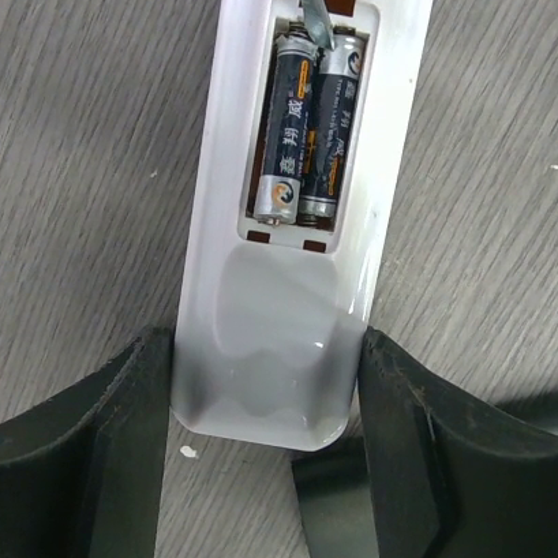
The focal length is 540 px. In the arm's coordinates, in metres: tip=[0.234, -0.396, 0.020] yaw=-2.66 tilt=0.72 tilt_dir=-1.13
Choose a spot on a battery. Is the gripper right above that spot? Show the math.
Battery: pixel (279, 193)
Where the gripper would land: (266, 340)
Offset right in the image ≈ 0.002 m
Offset up in the image ≈ 0.041 m
Image right, in the arm's axes = (cos(yaw), sin(yaw)) = (cos(-2.66), sin(-2.66)) = (-0.886, -0.463)
Image up, in the arm's axes = (-sin(yaw), cos(yaw)) = (0.463, -0.886)
Move = offset right * image right + offset up * image up = 0.002 * (-0.886, -0.463) + 0.041 * (0.463, -0.886) = (0.017, -0.037) m
New position = tip + move = (0.234, -0.396) + (0.017, -0.037) = (0.251, -0.433) m
Length of the move = sqrt(0.017^2 + (-0.037)^2) = 0.041 m
Lined up (within 0.02 m)? 0.041 >= 0.02, so no
